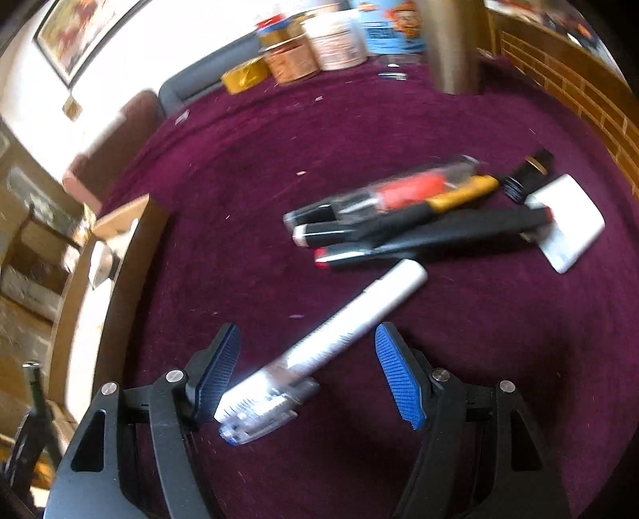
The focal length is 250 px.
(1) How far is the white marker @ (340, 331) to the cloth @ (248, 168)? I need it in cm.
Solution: About 19.7cm, straight-line.
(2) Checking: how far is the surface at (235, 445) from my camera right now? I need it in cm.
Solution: Depth: 11.4cm.
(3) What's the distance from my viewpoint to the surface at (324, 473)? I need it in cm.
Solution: The depth is 9.3cm.
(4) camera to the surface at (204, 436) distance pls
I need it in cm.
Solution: 12.2cm, roughly.
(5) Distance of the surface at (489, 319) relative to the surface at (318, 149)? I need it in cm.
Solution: Close to 19.9cm.
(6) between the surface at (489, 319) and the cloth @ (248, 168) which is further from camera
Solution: The cloth @ (248, 168).
